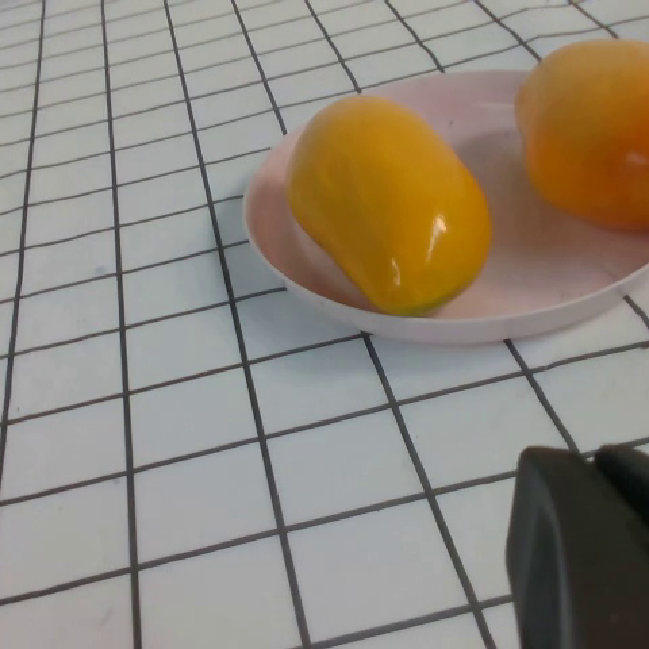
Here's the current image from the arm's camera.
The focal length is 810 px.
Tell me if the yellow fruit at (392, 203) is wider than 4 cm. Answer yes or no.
Yes
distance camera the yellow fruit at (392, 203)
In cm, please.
Approx. 28.5 cm
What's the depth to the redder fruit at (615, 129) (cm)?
Approx. 28.8 cm
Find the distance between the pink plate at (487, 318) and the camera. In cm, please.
Approx. 28.2 cm
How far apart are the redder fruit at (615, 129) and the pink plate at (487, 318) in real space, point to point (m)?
Approx. 0.081 m
